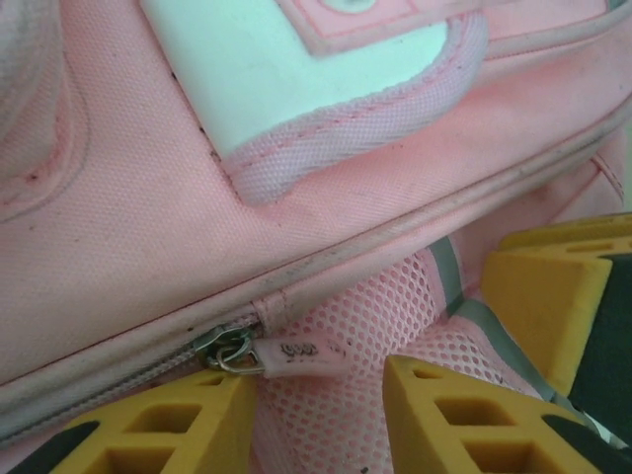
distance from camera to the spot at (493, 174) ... 10.7 cm
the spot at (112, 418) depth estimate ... 6.6 cm
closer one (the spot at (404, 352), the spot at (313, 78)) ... the spot at (313, 78)
